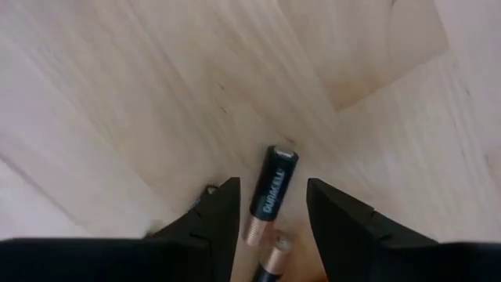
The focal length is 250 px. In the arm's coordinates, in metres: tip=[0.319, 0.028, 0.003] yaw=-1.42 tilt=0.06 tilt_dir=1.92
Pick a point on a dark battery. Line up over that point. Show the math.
Dark battery: pixel (271, 193)
Going straight down, the gripper lands at: (276, 184)
Offset right in the picture ≈ -0.003 m
Offset up in the picture ≈ -0.005 m
Picture right, in the arm's axes = (cos(yaw), sin(yaw)) = (cos(-1.42), sin(-1.42)) = (0.150, -0.989)
Picture up, in the arm's axes = (-sin(yaw), cos(yaw)) = (0.989, 0.150)
Move = offset right · picture right + offset up · picture up = -0.003 · (0.150, -0.989) + (-0.005) · (0.989, 0.150) = (-0.005, 0.002) m
Target = tip + move = (0.319, 0.028) + (-0.005, 0.002) = (0.314, 0.030) m
Distance to move = √((-0.005)² + 0.002²) = 0.005 m
Lined up before moving (within 0.02 m)? 0.005 < 0.02, so yes
